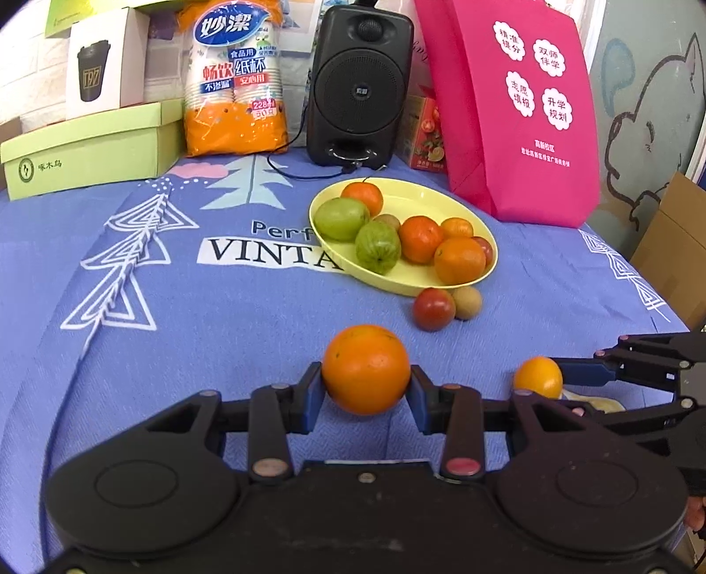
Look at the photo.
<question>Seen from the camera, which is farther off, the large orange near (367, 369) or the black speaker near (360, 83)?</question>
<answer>The black speaker</answer>
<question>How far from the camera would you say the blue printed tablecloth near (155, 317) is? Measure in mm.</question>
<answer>182 millimeters</answer>
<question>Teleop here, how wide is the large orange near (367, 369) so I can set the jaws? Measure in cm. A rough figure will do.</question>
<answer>4 centimeters</answer>
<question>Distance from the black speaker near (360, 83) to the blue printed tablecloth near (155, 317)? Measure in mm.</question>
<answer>355 millimeters</answer>
